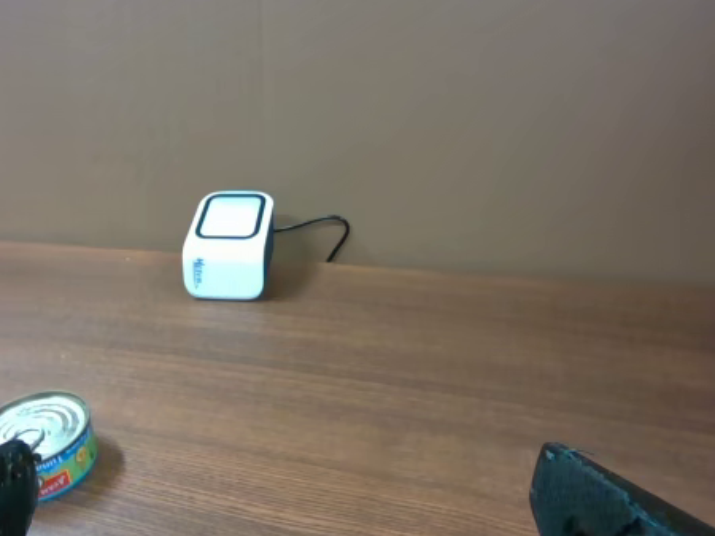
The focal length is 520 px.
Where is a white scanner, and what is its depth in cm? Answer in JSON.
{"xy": [228, 245], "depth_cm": 54.7}
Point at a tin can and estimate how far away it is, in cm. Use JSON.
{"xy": [43, 420], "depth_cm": 34.5}
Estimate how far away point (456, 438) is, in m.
0.360
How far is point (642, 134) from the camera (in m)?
0.516
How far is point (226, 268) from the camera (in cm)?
54.8
